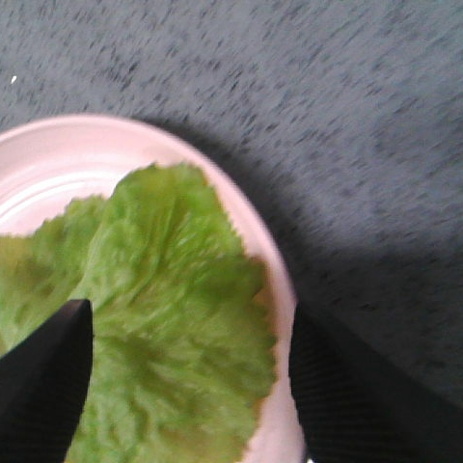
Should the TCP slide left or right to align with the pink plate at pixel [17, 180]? Left, judging by the image.
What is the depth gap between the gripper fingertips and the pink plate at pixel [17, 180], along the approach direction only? Looks like 10.6 cm.
